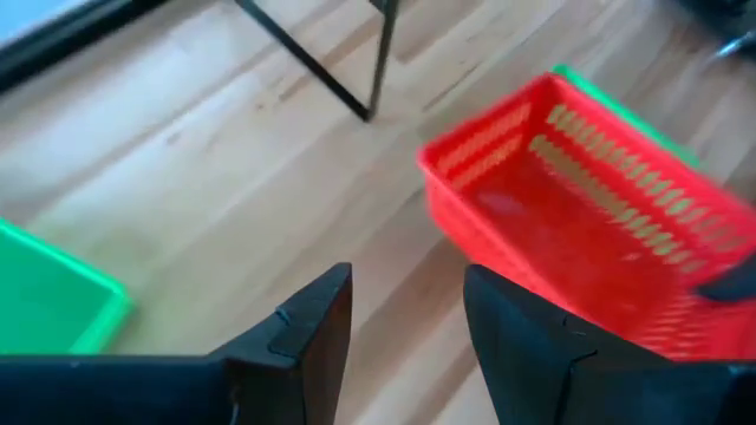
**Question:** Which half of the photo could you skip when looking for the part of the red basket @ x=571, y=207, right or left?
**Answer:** Left.

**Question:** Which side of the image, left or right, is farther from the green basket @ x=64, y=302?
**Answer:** Right.

